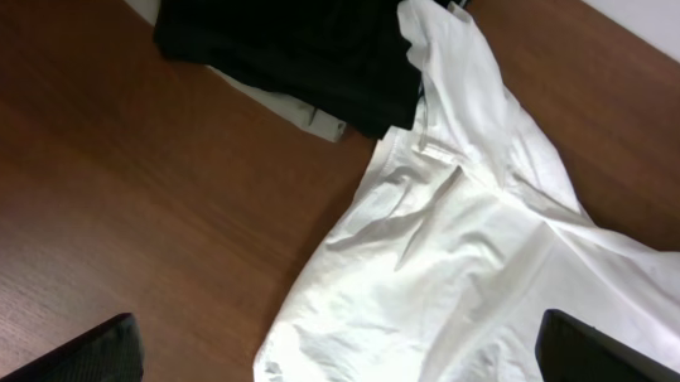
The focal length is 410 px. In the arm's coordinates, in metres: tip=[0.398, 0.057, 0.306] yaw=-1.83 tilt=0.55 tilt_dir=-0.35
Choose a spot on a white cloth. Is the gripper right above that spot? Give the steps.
White cloth: at (463, 247)
Where the gripper would land: (324, 253)
Error right in the image ≈ 0.140 m
Error up in the image ≈ 0.006 m
Image right, in the arm's axes = (cos(yaw), sin(yaw)) = (cos(-1.83), sin(-1.83)) = (-0.256, -0.967)
Image up, in the arm's axes = (-sin(yaw), cos(yaw)) = (0.967, -0.256)
Move = error right × image right + error up × image up = 0.140 × (-0.256, -0.967) + 0.006 × (0.967, -0.256) = (-0.030, -0.137) m
Goal = tip + move = (0.398, 0.057) + (-0.030, -0.137) = (0.368, -0.080) m
Length of the move = √((-0.030)² + (-0.137)²) = 0.140 m
Lined up (within 0.02 m)? 0.140 ≥ 0.02, so no
